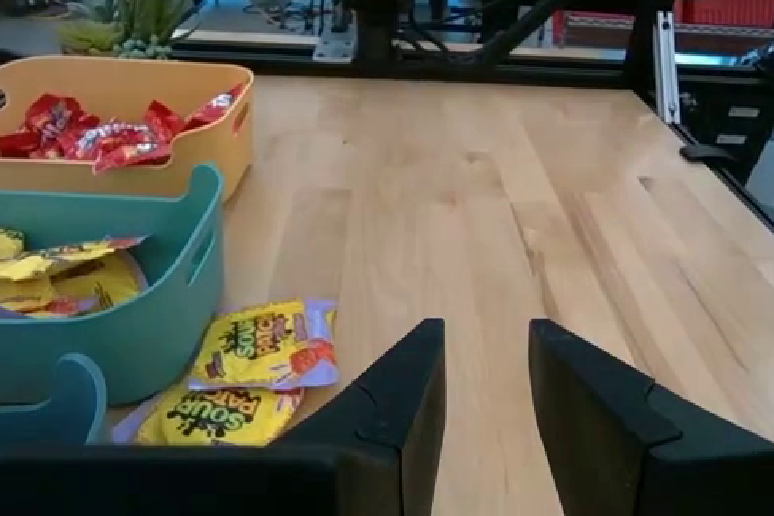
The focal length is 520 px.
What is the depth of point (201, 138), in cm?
36.4
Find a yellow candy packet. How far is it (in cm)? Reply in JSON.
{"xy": [266, 346], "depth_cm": 29.6}
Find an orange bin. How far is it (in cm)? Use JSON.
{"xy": [115, 86], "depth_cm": 46.0}
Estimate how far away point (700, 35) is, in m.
2.997
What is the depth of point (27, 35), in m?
3.169
